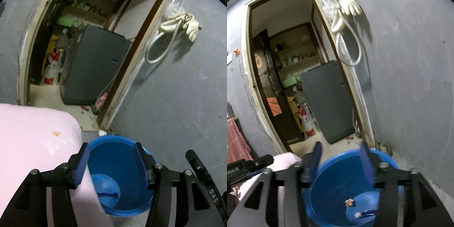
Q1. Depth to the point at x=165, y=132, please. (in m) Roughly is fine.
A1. 0.62 m

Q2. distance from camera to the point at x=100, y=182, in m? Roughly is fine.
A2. 0.44 m

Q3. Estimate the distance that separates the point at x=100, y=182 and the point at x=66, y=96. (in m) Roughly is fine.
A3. 0.88 m

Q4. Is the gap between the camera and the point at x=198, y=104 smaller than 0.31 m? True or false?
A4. false

